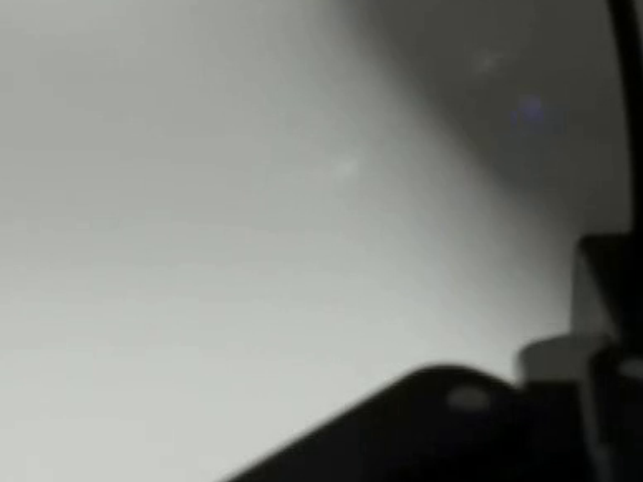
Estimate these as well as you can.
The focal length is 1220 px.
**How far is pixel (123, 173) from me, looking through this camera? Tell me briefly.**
About 19.8cm from the camera.

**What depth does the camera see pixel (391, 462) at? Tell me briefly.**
11.0cm from the camera.

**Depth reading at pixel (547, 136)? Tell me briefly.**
18.0cm.

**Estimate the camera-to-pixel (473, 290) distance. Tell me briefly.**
Approximately 18.6cm.

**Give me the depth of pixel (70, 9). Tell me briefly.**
It's about 19.7cm away.

